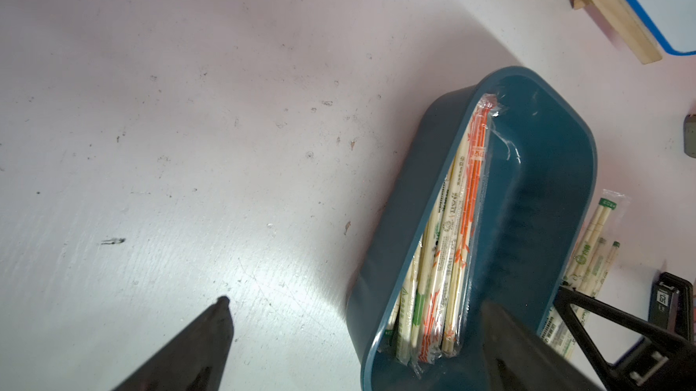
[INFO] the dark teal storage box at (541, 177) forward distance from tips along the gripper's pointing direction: 17 centimeters
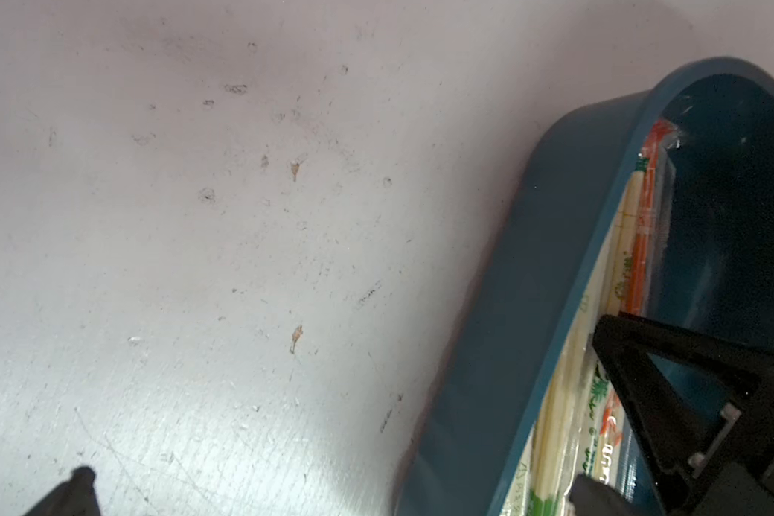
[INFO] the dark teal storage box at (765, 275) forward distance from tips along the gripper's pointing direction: 15 centimeters
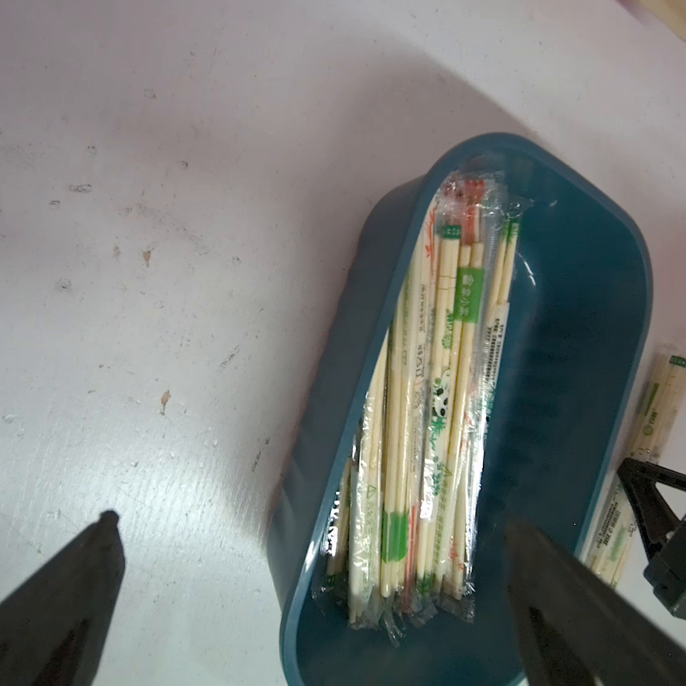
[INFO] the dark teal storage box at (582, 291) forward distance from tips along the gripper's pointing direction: 16 centimeters
